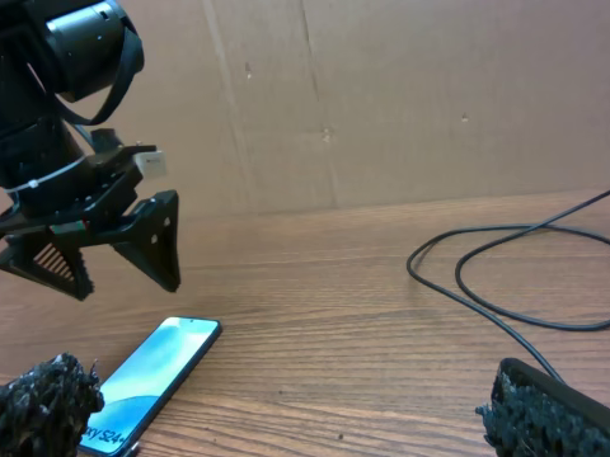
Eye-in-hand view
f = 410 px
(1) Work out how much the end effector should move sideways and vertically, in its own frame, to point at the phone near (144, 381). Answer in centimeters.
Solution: Move the gripper 13.7 centimeters left and 20.9 centimeters down.
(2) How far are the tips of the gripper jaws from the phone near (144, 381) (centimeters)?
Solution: 32.3 centimeters, roughly.
